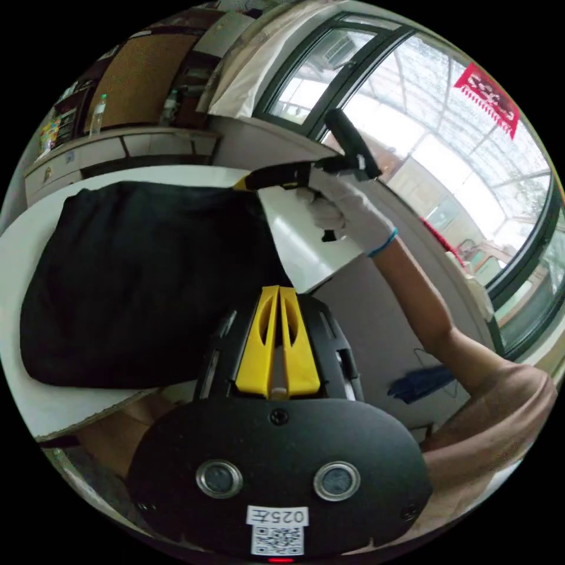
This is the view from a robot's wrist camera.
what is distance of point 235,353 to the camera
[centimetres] 7.1 centimeters.
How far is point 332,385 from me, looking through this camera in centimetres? 5.8 centimeters.
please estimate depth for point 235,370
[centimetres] 6.4 centimeters.
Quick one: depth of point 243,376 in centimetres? 6.2 centimeters.
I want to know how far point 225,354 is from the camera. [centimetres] 7.1 centimeters.
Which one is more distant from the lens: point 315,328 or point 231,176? Point 231,176.
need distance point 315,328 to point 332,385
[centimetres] 3.2 centimeters.
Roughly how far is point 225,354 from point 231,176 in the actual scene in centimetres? 59.1 centimeters.
